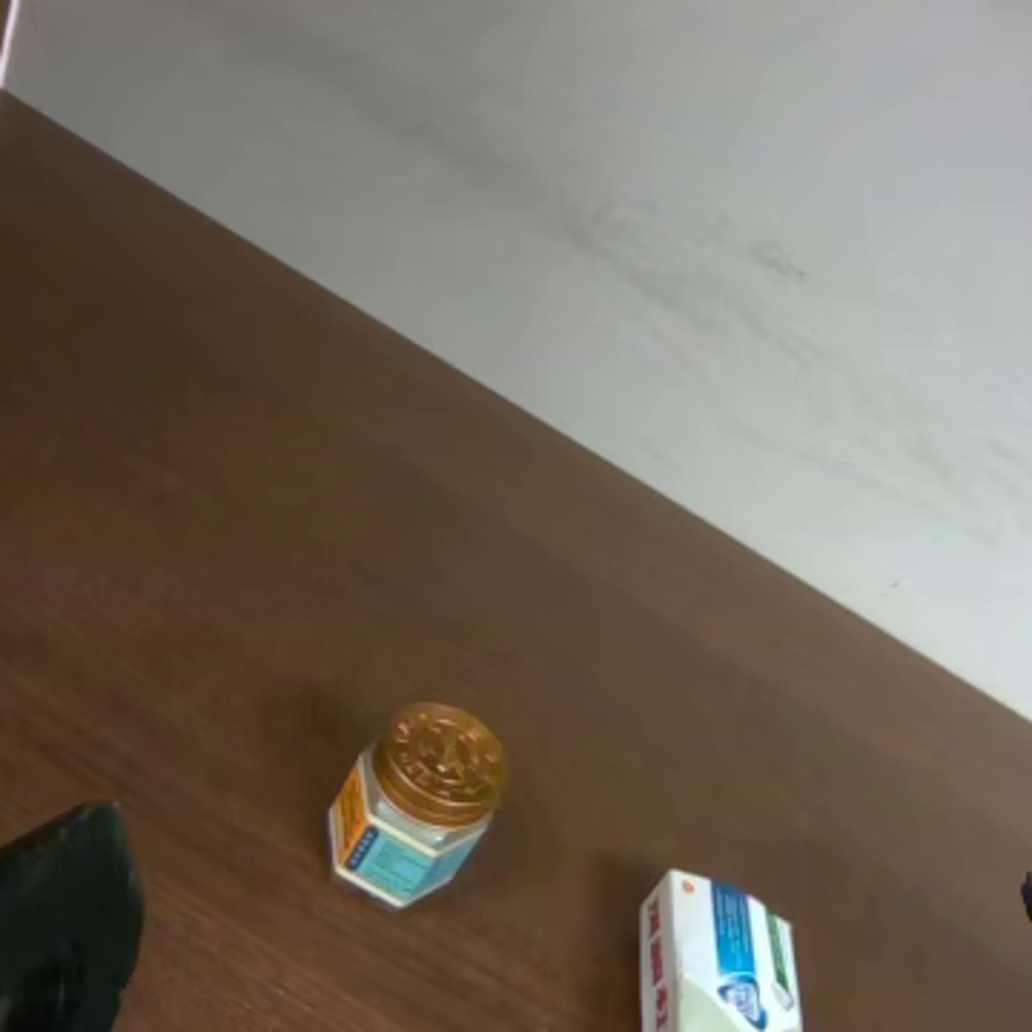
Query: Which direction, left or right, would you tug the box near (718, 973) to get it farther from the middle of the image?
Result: right
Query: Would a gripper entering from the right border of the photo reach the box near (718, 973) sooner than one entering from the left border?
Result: yes
